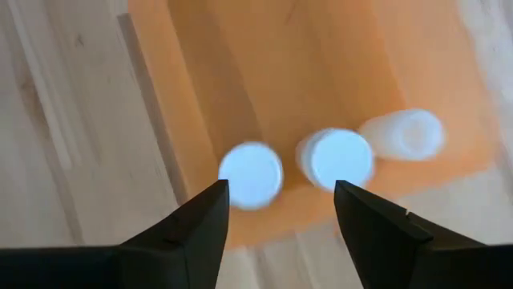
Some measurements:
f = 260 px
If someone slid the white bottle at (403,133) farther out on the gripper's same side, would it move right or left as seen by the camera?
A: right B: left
A
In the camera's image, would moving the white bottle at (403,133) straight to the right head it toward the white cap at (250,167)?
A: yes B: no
B
